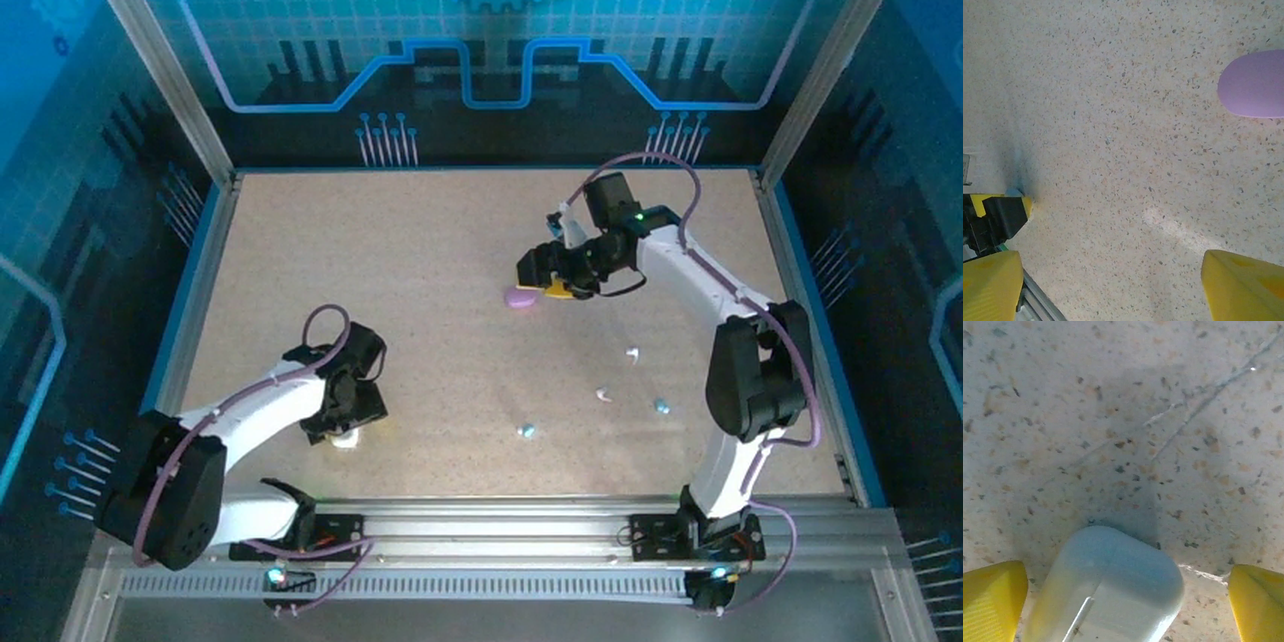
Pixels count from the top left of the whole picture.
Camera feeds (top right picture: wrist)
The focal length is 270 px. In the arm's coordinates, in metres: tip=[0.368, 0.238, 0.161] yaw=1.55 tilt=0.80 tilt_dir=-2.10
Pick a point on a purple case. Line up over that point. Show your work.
Purple case: pixel (1272, 83)
Where the gripper would land: (1241, 194)
Error right in the image ≈ 0.022 m
Error up in the image ≈ 0.075 m
Image right, in the arm's axes = (cos(yaw), sin(yaw)) = (cos(1.55), sin(1.55)) = (0.021, 1.000)
Image up, in the arm's axes = (-sin(yaw), cos(yaw)) = (-1.000, 0.021)
Move = error right × image right + error up × image up = 0.022 × (0.021, 1.000) + 0.075 × (-1.000, 0.021) = (-0.075, 0.024) m
Target = tip + move = (0.368, 0.238) + (-0.075, 0.024) = (0.293, 0.262) m
Length of the move = √((-0.075)² + 0.024²) = 0.079 m
Already lined up (within 0.02 m)? 0.079 ≥ 0.02, so no
